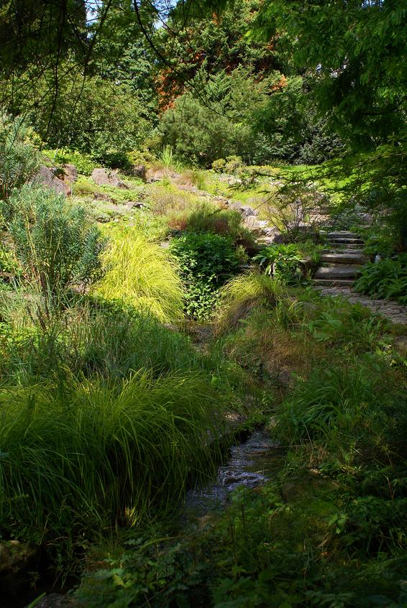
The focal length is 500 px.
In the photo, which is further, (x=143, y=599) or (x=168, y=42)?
(x=168, y=42)

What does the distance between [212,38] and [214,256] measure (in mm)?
3367

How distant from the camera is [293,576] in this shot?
6.02ft

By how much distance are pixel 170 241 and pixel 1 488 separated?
6.03 m

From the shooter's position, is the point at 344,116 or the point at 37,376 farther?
the point at 344,116

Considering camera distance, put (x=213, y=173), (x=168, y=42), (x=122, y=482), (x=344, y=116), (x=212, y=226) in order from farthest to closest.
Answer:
(x=213, y=173) → (x=212, y=226) → (x=344, y=116) → (x=122, y=482) → (x=168, y=42)

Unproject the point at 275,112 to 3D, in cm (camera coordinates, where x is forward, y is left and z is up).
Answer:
(463, -67, 178)

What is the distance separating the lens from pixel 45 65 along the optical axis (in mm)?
2150

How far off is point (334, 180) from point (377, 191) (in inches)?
28.7

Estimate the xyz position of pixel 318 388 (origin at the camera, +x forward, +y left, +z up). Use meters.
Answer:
(3.84, -0.89, -0.65)

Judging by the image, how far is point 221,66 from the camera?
18.2m

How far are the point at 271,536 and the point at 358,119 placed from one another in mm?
3612

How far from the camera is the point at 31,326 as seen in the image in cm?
455

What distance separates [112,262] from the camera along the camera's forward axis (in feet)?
22.4

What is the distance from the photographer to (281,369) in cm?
490

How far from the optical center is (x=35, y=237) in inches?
205

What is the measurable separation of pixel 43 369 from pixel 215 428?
1.34 m

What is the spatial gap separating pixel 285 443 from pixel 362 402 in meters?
0.74

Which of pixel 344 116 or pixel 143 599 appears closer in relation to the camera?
pixel 143 599

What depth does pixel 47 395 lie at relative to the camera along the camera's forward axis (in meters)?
3.29

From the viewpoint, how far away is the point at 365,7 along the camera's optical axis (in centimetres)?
389

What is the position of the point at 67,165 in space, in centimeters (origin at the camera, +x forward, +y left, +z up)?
(1166, 320, 325)

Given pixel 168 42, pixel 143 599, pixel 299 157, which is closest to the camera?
pixel 143 599
